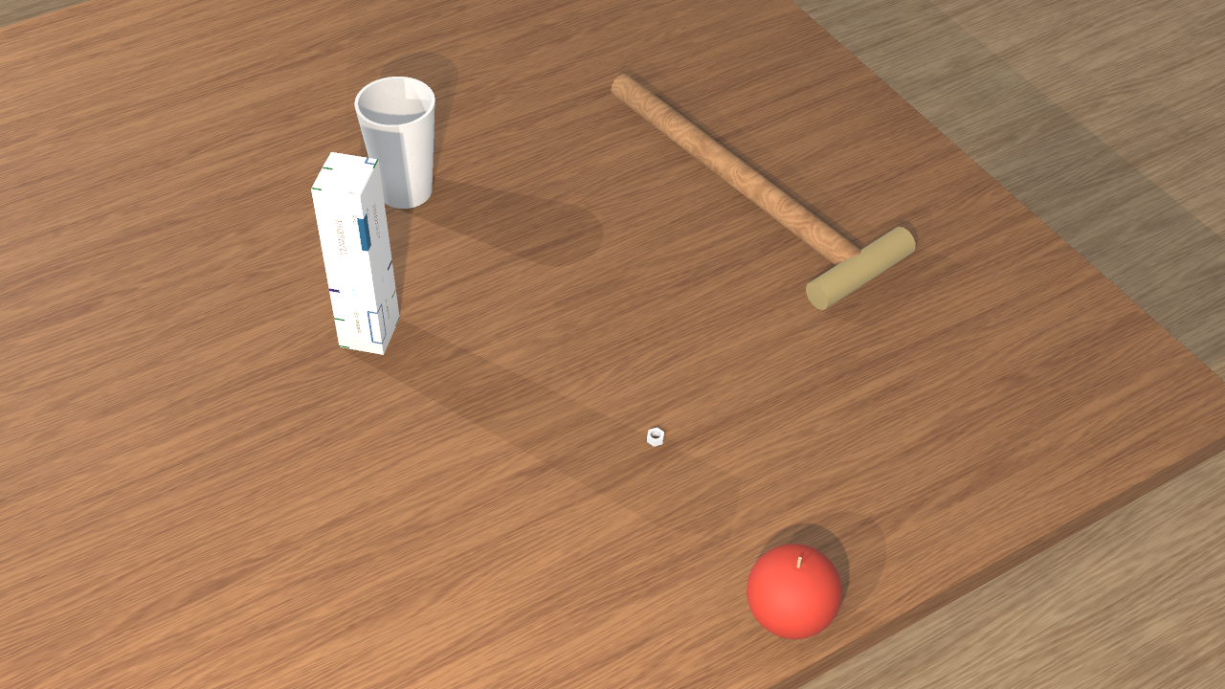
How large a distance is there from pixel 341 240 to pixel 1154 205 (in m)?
1.573

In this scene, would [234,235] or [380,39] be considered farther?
[380,39]

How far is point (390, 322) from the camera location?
132.1cm

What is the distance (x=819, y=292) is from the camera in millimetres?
1343

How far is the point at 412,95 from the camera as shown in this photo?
140.6 centimetres

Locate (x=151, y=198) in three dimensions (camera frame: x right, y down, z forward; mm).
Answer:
(-426, -135, 1444)

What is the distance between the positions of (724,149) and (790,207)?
96mm

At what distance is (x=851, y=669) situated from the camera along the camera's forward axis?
1845 mm

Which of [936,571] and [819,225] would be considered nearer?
[936,571]

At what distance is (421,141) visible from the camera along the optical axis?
4.528 ft

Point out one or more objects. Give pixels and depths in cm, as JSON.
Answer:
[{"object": "hammer", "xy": [774, 202], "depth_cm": 141.5}, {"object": "nut", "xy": [656, 440], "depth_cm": 124.8}]

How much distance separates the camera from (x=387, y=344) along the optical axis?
4.331 feet

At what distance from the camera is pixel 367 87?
1389mm

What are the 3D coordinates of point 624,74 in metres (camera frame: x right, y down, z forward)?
(0.012, -0.265, 1.534)

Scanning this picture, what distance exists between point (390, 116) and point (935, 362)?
534 millimetres

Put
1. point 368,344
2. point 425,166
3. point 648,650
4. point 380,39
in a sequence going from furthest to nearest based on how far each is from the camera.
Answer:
1. point 380,39
2. point 425,166
3. point 368,344
4. point 648,650

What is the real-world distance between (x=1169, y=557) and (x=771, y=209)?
2.840ft

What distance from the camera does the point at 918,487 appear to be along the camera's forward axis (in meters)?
1.228
